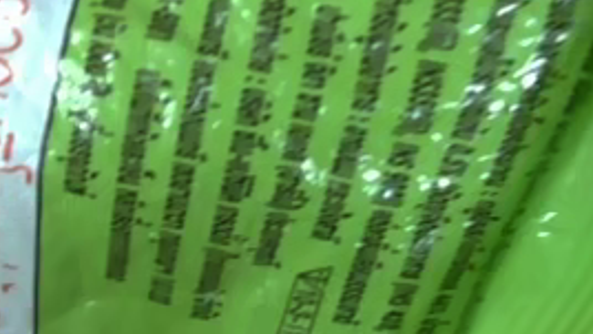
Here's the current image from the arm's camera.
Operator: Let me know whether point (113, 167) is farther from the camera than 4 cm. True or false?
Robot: True.
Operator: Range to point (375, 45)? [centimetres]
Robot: 6.5
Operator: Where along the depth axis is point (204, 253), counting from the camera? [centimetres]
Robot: 7.1
